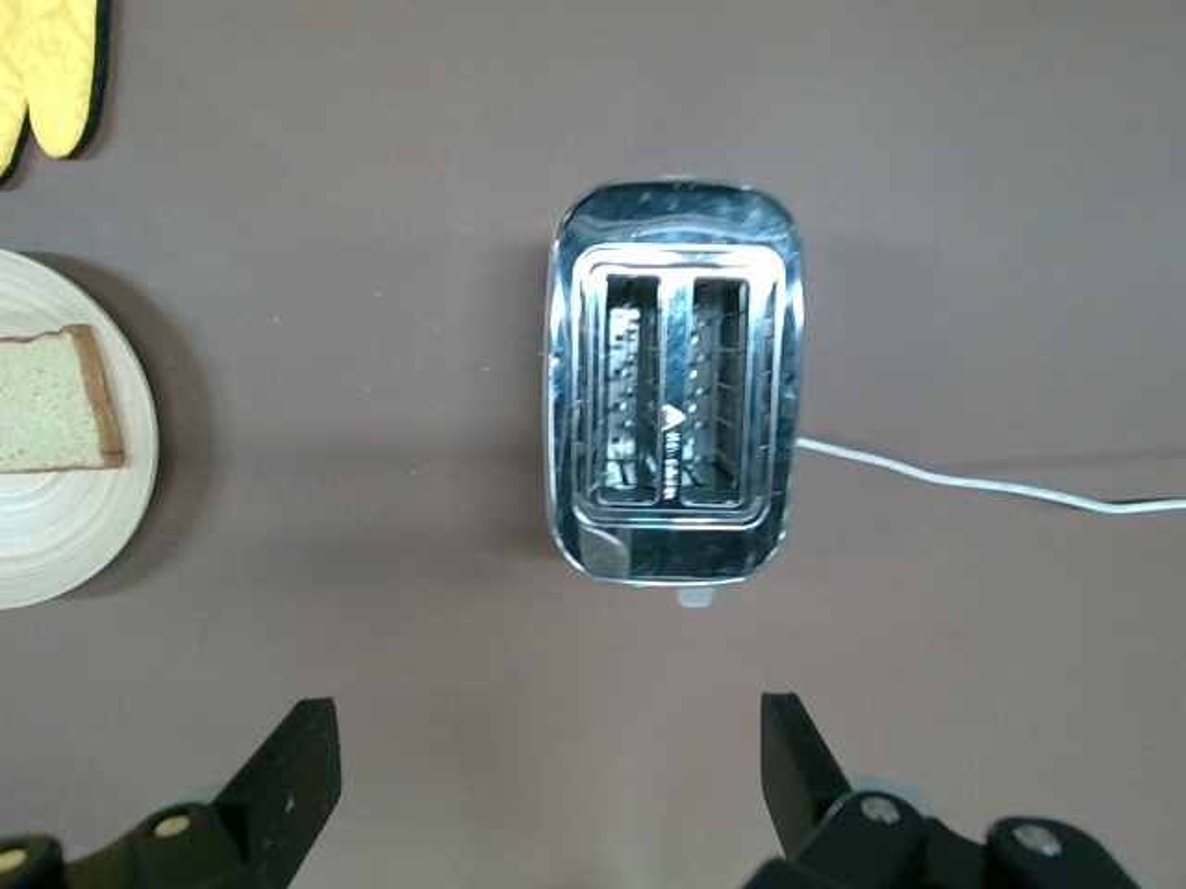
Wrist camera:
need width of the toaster ~6.1 inches
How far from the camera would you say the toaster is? ~18.2 inches
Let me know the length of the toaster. ~9.6 inches
